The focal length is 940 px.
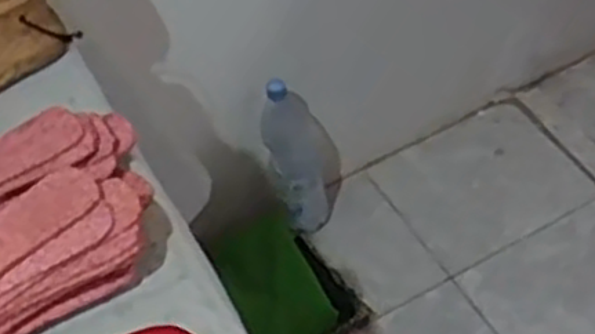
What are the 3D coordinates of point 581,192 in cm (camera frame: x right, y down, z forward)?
(54.0, 4.7, 175.3)

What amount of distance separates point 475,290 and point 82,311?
997 mm

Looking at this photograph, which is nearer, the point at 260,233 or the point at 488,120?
the point at 260,233

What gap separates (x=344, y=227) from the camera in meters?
1.749

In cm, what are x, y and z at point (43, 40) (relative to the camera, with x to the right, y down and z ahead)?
(-25.0, -12.4, 97.3)

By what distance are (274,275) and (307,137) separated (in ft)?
0.840

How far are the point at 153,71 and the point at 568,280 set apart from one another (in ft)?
2.606

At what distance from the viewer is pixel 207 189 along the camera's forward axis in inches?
60.32

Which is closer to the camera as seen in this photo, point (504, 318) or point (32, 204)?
point (32, 204)

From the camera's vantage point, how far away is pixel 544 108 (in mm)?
1883

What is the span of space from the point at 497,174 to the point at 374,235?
10.78 inches

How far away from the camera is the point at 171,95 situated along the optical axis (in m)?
1.473

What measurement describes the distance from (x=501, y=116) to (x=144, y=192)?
117.0 cm

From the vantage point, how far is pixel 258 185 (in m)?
1.669

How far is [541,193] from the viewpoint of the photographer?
1.764 m

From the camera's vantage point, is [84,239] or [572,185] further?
[572,185]

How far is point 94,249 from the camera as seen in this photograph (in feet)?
2.471

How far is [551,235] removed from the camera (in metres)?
1.695

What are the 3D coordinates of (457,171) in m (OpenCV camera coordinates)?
(0.310, 0.009, 1.813)

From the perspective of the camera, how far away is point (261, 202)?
1.660 meters

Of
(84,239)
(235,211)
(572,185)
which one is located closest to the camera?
(84,239)

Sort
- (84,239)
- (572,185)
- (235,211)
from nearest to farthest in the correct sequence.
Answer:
(84,239)
(235,211)
(572,185)

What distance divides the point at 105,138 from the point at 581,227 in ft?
3.500
